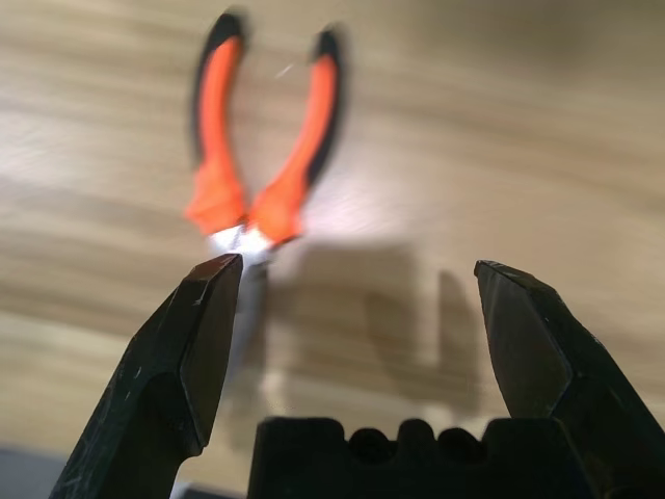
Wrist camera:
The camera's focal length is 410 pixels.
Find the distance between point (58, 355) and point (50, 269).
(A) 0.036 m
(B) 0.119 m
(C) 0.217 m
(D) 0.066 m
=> (A) 0.036 m
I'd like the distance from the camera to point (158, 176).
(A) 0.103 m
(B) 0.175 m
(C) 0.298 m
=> (B) 0.175 m
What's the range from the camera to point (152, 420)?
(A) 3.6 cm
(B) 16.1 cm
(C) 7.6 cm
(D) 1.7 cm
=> (C) 7.6 cm
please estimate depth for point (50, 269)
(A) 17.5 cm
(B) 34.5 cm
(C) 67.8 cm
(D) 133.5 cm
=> (A) 17.5 cm
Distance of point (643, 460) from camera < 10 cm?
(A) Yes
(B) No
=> (A) Yes
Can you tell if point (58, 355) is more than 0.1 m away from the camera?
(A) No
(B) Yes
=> (B) Yes
